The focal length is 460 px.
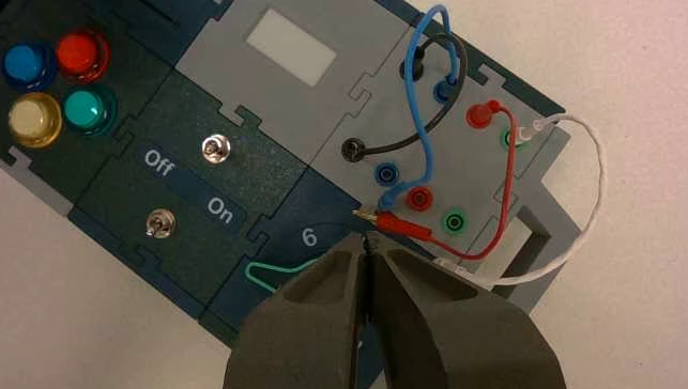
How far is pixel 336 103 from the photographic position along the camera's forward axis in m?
0.256

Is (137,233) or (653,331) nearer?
(137,233)

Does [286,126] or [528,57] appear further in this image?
[528,57]

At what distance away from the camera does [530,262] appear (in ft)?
0.869

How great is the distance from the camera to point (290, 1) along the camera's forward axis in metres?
0.258

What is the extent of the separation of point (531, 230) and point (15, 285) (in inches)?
15.33

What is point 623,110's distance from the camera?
33.2 cm

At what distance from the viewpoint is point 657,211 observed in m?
0.331

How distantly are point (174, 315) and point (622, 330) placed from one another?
1.075 feet

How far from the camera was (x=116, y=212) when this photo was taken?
26.1 centimetres

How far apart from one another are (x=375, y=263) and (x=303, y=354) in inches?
2.12

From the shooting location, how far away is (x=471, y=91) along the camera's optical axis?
0.827ft

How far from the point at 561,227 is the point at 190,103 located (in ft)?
0.727

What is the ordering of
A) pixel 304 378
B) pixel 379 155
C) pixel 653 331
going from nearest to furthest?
pixel 304 378, pixel 379 155, pixel 653 331

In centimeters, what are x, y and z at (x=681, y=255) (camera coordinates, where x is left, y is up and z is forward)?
(-24.1, -4.4, 33.0)

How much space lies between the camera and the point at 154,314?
34.8cm

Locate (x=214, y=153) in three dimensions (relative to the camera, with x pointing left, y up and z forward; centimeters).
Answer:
(7.4, 2.4, 25.8)

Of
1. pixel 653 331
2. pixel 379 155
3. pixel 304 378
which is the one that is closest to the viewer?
pixel 304 378

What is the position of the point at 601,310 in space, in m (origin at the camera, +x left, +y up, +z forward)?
(-0.185, -0.083, 0.332)

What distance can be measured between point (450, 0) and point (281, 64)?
15.8cm

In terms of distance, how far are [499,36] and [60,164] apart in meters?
0.309

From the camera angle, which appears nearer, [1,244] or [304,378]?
[304,378]

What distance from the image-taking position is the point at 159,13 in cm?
26.0
